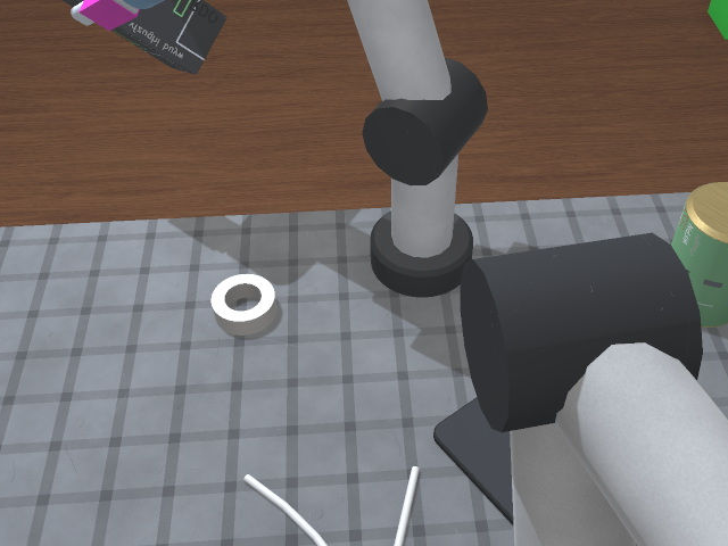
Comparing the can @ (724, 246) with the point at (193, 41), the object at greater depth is the point at (193, 41).
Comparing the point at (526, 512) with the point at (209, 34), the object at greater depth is the point at (209, 34).
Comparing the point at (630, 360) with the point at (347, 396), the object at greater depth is the point at (347, 396).
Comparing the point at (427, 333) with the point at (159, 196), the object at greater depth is the point at (159, 196).
